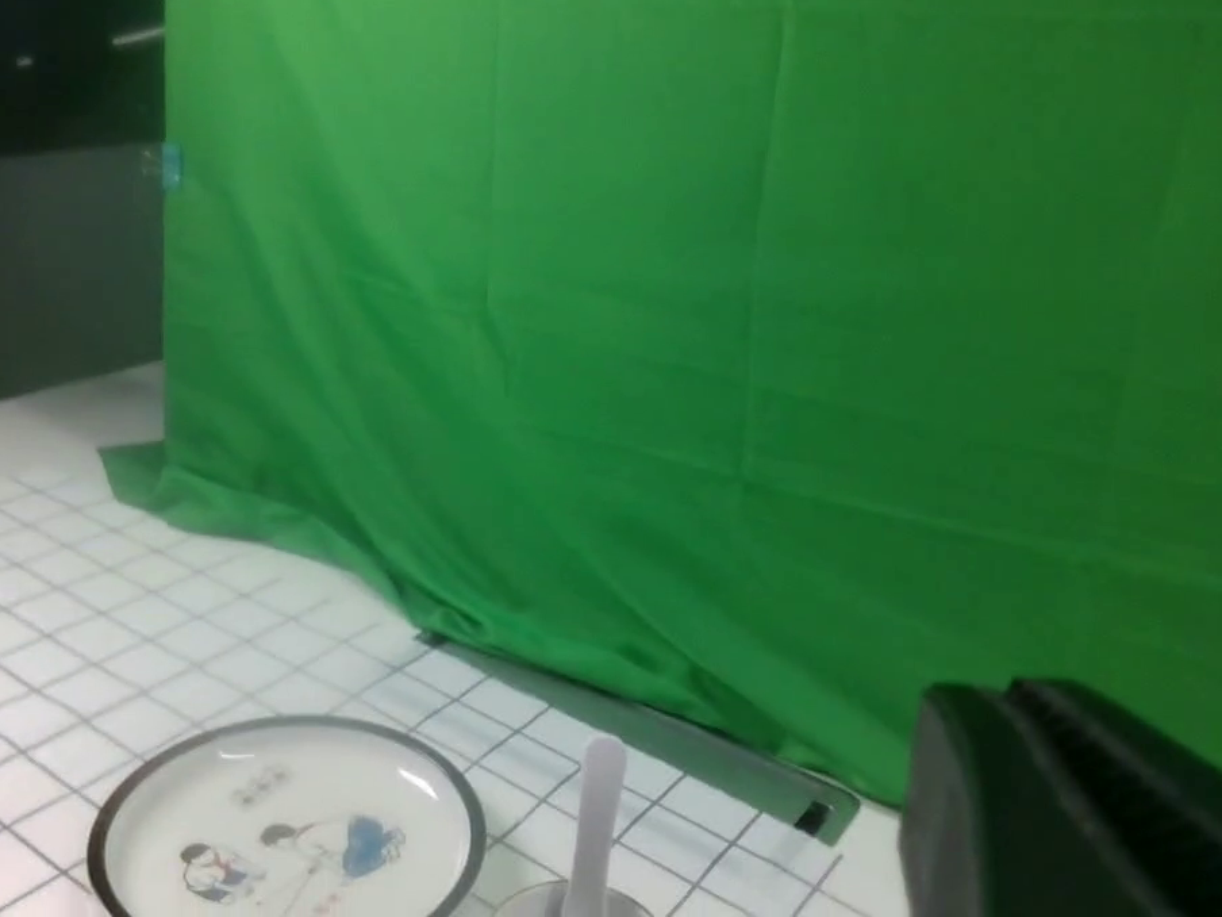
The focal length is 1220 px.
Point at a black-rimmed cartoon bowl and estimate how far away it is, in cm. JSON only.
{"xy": [303, 817], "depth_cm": 63.2}
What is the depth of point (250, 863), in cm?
59.7
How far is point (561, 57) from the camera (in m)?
0.721
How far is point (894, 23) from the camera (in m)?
0.612
